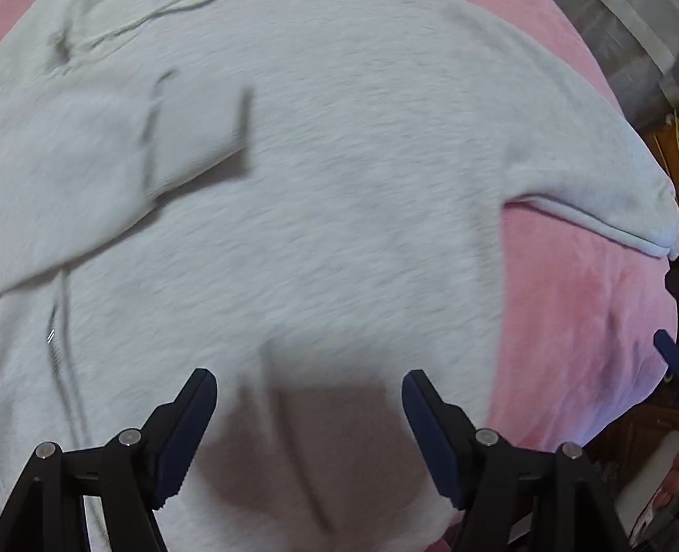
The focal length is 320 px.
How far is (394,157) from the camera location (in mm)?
206

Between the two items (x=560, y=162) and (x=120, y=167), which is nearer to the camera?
(x=120, y=167)

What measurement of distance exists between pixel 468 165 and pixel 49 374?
351 millimetres

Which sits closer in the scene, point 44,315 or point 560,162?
point 44,315

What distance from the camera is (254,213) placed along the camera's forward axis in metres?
0.190

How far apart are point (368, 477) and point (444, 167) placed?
0.718ft

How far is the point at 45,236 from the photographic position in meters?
0.162

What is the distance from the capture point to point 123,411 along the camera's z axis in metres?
0.162

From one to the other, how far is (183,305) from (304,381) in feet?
0.285

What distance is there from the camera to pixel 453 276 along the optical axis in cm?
20.3

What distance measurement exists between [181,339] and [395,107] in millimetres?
216

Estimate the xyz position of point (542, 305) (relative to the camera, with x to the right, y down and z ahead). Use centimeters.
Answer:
(16.9, 2.2, 22.7)

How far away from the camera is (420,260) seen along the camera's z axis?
0.201 m

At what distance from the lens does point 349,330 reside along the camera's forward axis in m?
0.189

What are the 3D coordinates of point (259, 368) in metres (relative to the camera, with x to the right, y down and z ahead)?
(-0.047, 0.055, 0.180)

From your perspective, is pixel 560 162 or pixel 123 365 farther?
pixel 560 162

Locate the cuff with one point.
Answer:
(653, 216)

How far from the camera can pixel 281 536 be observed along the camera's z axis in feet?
0.552
